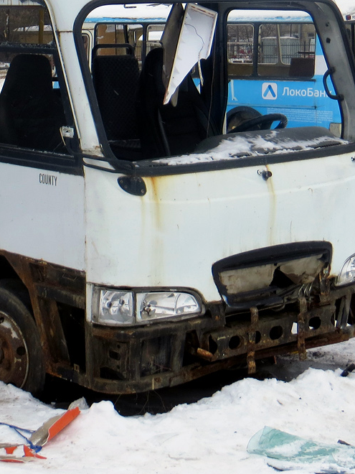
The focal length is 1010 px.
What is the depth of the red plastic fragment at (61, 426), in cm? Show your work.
Opposite edges: (46, 441), (80, 410)
Actual size ≈ 21.9 cm
Size in pixels = √((80 − 46)² + (441 − 410)²) = 46 px
Distance = focal length × actual size ÷ size in pixels = 1010 × 21.9 ÷ 46 = 480.8 cm
